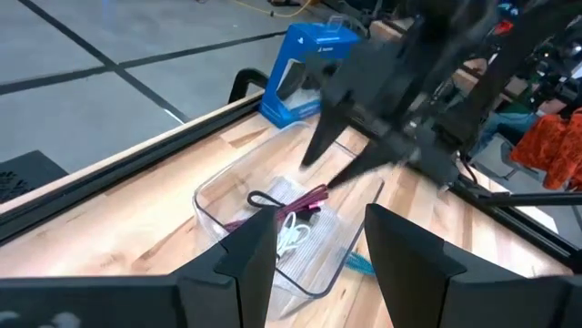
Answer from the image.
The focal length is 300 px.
- Which sits closer to the camera, point [521, 50] or point [38, 102], in this frame?
- Point [521, 50].
- Looking at this photo, what's the depth of point [480, 36] (cm)?
- 24.4 cm.
- If you measured straight from point [547, 87] to point [239, 208] with a ruler, what would you get (cm)?
- 188.9 cm.
- Work out how far point [547, 87] is from the camera's viewpoint. (Unit: cm)
- 155.3 cm.
